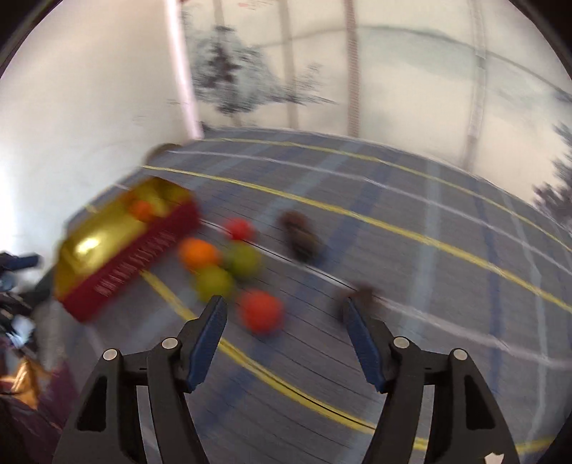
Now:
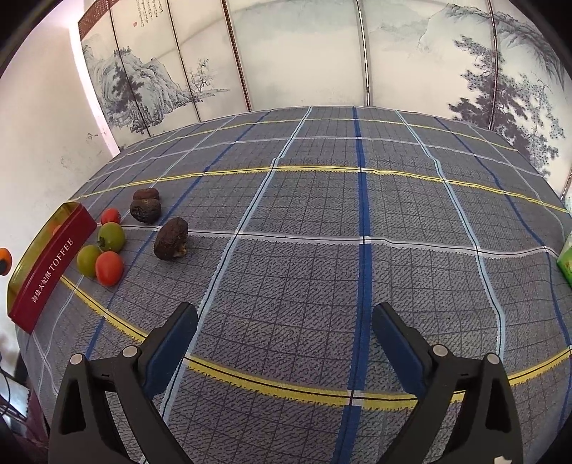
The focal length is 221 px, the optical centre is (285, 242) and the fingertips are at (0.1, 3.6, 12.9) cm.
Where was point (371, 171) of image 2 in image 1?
[499, 271]
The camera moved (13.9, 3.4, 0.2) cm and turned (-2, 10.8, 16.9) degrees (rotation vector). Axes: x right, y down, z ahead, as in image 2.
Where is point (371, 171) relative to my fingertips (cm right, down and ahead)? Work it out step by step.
Match in image 1: (499, 271)
Lens distortion: too large to triangulate
Depth by eye ~ 22.6 cm
Right of the camera ~ 9.7 cm
Down from the camera ~ -8.1 cm
Offset = (right, down, depth) - fingertips = (9.7, -8.1, 22.6) - (0.1, 3.6, 12.9) = (9.6, -11.7, 9.7) cm
Between the fingers? no
